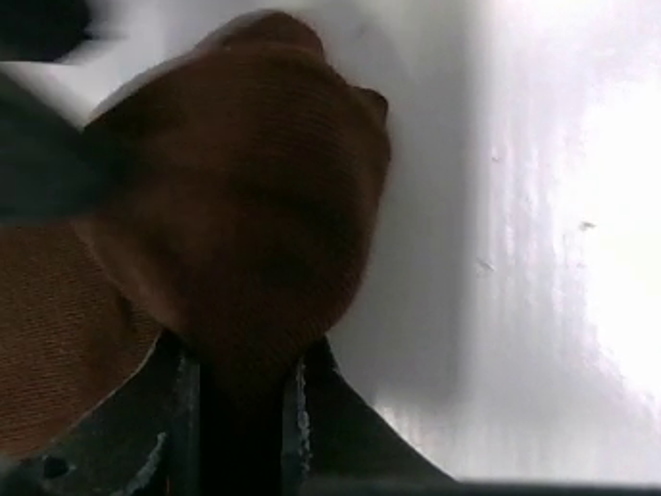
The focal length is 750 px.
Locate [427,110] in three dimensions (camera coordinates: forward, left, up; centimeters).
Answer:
(14.3, -1.8, 2.6)

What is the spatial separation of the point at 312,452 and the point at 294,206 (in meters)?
0.045

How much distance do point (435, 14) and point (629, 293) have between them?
0.063 m

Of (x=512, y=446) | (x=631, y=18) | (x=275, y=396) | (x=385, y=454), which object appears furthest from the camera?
(x=512, y=446)

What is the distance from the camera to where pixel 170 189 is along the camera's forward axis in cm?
11.5

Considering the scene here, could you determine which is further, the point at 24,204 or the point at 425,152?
the point at 425,152

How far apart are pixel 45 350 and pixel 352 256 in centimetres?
8.5

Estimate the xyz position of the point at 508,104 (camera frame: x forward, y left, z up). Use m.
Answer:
(0.139, -0.032, 0.026)

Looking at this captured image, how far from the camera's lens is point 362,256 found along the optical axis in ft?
0.398

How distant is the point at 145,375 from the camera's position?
0.105 m

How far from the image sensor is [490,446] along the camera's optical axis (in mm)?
156

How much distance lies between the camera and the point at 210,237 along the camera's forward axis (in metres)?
0.115

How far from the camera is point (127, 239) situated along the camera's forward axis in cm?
11.8

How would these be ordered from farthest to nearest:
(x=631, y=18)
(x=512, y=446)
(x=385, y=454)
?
(x=512, y=446)
(x=631, y=18)
(x=385, y=454)

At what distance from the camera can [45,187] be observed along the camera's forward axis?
0.105 meters

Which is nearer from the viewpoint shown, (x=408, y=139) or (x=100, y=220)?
(x=100, y=220)

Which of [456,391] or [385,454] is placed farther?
[456,391]

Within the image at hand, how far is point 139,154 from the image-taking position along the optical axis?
116 mm

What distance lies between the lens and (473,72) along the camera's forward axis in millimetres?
139

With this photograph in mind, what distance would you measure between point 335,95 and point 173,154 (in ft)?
0.087

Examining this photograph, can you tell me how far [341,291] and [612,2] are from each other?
0.227ft

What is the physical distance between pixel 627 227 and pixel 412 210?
0.039 metres

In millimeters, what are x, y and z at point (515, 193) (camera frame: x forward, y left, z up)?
(143, -35, 10)
